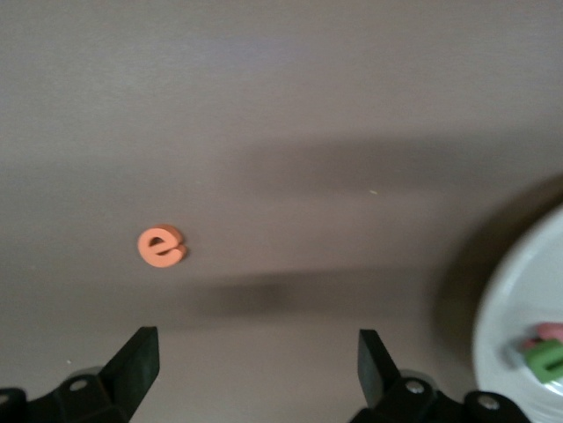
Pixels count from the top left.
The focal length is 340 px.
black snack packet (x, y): Not in frame
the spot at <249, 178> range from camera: 19.8 centimeters
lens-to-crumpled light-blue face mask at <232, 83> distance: No crumpled light-blue face mask in this image
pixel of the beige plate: <514, 326>
